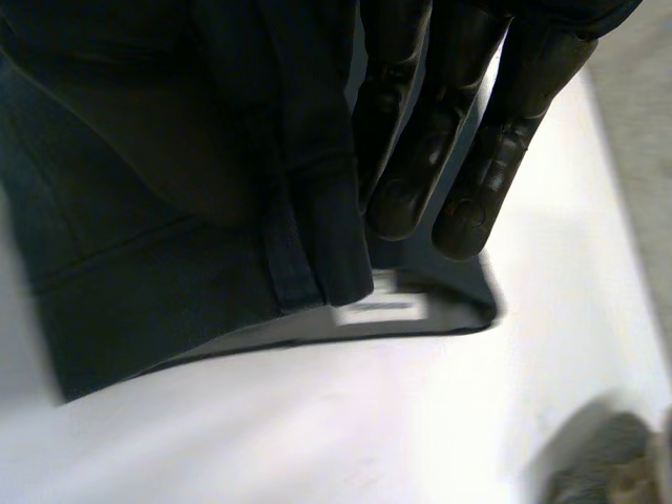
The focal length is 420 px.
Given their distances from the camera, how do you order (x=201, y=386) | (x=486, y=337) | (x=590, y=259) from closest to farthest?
(x=201, y=386)
(x=486, y=337)
(x=590, y=259)

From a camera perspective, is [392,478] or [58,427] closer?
[58,427]

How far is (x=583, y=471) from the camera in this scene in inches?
12.85

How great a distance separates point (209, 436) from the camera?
0.179 metres

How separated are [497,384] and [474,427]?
4.2 centimetres

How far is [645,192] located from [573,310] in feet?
1.024

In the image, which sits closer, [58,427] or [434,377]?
[58,427]

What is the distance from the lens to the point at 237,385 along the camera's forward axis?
0.628 feet

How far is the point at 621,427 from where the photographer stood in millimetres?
397

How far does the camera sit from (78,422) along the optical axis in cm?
15.2

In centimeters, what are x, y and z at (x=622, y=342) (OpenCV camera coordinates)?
(34.0, 11.1, 48.0)

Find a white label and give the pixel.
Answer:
(377, 309)

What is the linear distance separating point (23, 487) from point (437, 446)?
0.704ft

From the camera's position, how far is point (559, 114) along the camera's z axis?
497mm

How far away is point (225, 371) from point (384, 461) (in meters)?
0.111

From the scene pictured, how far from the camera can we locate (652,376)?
0.523m

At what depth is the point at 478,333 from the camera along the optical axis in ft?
1.012

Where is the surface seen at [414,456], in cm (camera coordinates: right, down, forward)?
(4.9, 12.5, 24.8)
